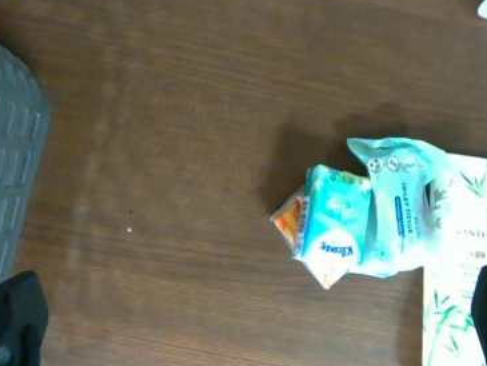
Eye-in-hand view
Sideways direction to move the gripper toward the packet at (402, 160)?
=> right
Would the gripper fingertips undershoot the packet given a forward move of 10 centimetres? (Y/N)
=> Y
